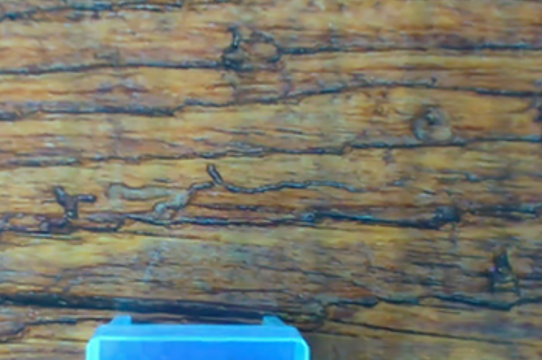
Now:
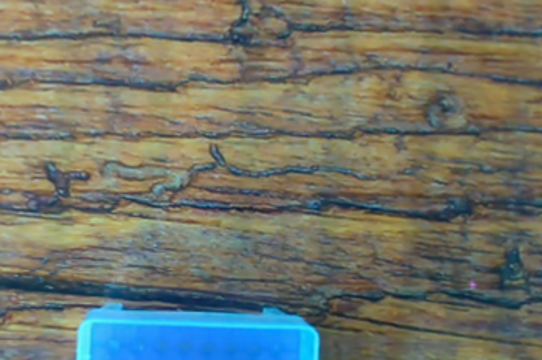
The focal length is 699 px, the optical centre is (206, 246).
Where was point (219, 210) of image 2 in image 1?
[218, 225]
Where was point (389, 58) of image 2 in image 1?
[375, 76]
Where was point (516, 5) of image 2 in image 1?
[497, 20]
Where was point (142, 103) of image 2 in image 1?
[142, 128]
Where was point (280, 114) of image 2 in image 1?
[272, 133]
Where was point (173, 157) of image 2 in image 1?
[173, 177]
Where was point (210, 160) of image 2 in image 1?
[208, 179]
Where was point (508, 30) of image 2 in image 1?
[490, 44]
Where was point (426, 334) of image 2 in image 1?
[420, 337]
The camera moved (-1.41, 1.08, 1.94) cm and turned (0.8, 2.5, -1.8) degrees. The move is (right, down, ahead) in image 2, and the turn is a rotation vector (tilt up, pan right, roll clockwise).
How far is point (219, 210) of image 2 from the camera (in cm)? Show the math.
In image 1: (218, 225)
Lens distortion: small
Corrected for the turn = (218, 225) rotated by (-0.8, -2.5, 1.8) degrees = (188, 235)
Parallax in x = 188 − 219 = -31 px
Pixels from centre = 188 − 206 = -18 px
Depth = (focal length × move right − pixels from centre × move ahead) / parallax = (699 × (-1.41) − (-18) × 1.94) / (-31) = (-985.59 − (-34.92)) / (-31) = -950.67 / (-31) = 30.7 cm
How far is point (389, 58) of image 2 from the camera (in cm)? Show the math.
In image 1: (375, 76)
Lens distortion: small
Corrected for the turn = (375, 76) rotated by (-0.8, -2.5, 1.8) degrees = (348, 93)
Parallax in x = 348 − 389 = -41 px
Pixels from centre = 348 − 206 = 142 px
Depth = (focal length × move right − pixels from centre × move ahead) / parallax = (699 × (-1.41) − 142 × 1.94) / (-41) = (-985.59 − 275.48) / (-41) = -1261.07 / (-41) = 30.8 cm
